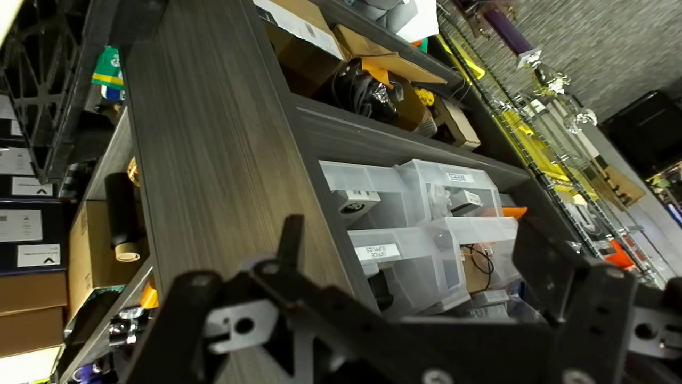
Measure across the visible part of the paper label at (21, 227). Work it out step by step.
True span ≈ 9.3 cm
Endpoints: (21, 209), (21, 241)
Span in the image = 241 - 209 = 32 px
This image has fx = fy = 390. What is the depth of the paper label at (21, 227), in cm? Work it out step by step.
Distance from the camera = focal length * true span / span in the image = 390 * 9.3 / 32 = 113.3 cm
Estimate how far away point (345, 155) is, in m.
0.625
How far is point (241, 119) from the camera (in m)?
0.513
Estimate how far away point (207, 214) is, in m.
0.557
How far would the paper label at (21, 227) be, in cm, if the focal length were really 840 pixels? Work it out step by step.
Distance from the camera = focal length * true span / span in the image = 840 * 9.3 / 32 = 244.1 cm
